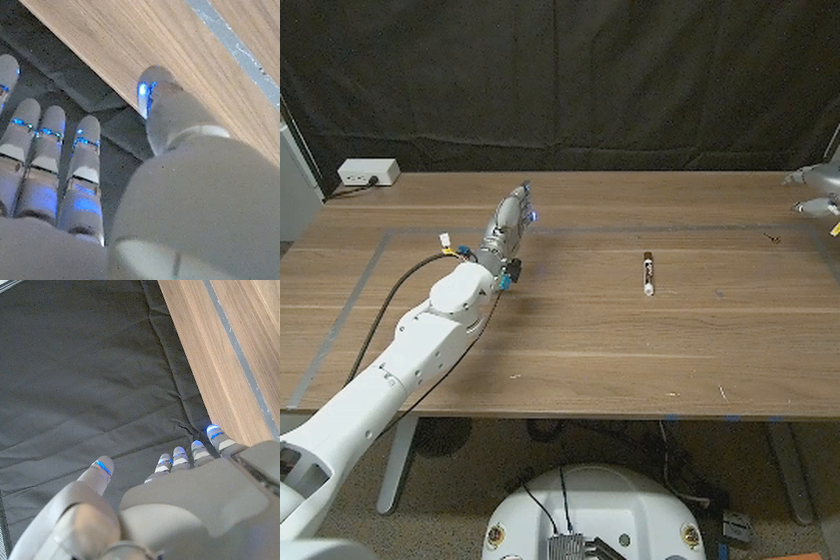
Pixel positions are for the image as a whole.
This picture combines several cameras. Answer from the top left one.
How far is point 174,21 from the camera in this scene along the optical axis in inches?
11.69

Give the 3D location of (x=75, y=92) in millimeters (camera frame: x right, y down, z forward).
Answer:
(-108, -71, 488)

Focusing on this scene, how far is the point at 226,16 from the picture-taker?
262mm

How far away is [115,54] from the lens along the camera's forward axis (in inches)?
16.07

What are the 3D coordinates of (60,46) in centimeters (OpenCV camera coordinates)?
(-12.8, -13.6, 47.0)

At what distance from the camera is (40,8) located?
408 millimetres

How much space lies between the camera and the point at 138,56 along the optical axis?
383 millimetres

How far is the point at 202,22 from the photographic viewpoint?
281mm

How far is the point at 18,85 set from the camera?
43.8cm

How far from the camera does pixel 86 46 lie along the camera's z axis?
430mm

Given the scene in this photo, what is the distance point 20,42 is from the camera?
440 mm

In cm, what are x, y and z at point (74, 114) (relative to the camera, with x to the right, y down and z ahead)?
(-11.1, -3.8, 48.8)
